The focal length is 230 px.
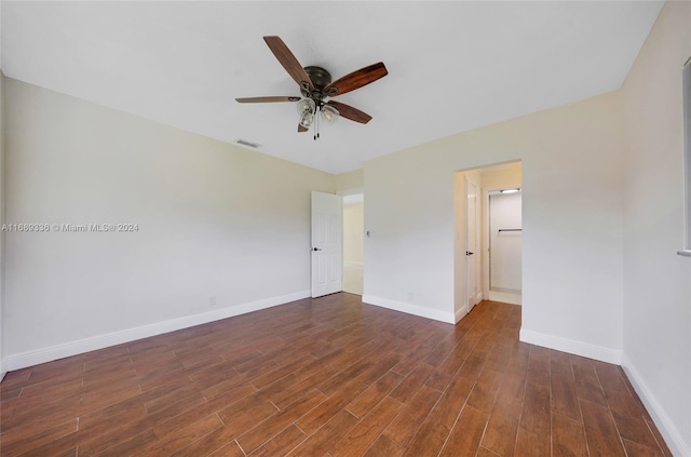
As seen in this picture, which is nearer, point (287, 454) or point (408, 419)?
point (287, 454)

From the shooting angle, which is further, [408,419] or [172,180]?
[172,180]

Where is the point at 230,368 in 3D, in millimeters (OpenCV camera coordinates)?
(-1104, 1347, 2170)

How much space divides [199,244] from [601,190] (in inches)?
189

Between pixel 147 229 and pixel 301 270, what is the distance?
2.46m

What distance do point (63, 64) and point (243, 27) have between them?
1.75 m

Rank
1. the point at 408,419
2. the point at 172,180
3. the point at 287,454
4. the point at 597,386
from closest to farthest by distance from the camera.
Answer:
the point at 287,454 < the point at 408,419 < the point at 597,386 < the point at 172,180

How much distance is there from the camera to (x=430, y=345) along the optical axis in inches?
102

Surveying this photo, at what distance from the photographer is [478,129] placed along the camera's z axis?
9.71 feet

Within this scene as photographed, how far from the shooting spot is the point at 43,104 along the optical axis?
225cm

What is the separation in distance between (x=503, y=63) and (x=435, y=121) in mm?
991

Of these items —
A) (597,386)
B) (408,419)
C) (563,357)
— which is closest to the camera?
(408,419)

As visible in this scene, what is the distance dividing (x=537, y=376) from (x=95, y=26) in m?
4.41

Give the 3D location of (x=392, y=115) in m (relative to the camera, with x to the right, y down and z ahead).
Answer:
(0.55, -1.34, 2.67)

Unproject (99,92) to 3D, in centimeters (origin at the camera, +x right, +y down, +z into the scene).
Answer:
(-250, -138, 230)

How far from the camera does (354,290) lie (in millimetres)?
5199

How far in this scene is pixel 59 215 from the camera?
7.64ft

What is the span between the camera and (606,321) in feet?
7.31

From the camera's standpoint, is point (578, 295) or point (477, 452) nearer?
point (477, 452)

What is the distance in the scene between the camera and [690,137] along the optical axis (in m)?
1.22

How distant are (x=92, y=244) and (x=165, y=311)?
1.10 metres

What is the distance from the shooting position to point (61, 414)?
1.62 meters

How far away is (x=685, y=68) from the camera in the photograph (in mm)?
1249
